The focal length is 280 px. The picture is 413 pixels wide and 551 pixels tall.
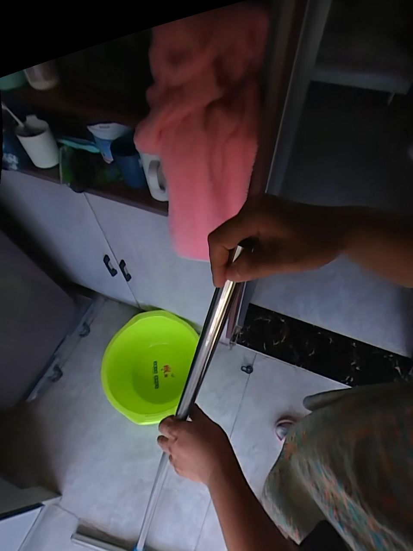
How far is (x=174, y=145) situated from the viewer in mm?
458

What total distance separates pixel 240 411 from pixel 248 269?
1097 mm

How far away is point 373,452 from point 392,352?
117.8cm

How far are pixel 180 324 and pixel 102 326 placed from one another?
0.400 meters

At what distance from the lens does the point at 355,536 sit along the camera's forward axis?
1.142ft

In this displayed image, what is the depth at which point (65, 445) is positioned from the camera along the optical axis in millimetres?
1076

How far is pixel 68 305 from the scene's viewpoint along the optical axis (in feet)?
4.061

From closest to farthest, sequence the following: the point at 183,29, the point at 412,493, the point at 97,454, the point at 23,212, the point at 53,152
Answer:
the point at 412,493
the point at 183,29
the point at 53,152
the point at 23,212
the point at 97,454

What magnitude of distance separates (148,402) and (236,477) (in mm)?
941

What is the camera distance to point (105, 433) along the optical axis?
1107mm

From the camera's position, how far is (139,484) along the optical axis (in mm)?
1020

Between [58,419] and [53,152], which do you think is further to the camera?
[58,419]

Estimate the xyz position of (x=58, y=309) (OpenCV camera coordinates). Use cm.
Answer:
(-64.6, 15.0, 122.1)

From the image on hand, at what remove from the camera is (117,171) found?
0.690 metres

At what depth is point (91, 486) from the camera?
1.025m

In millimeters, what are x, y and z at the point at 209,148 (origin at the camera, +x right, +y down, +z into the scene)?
(5, -207, 456)

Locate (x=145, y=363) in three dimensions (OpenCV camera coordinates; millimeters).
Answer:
(-262, 382, 1211)

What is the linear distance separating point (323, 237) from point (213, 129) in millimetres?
300

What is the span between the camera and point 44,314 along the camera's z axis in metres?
1.198

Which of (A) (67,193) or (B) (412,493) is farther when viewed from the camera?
(A) (67,193)

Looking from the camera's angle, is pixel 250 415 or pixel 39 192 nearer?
pixel 39 192

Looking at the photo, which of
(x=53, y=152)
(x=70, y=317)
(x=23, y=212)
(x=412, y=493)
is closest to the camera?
(x=412, y=493)

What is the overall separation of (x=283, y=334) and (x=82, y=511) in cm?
103.0
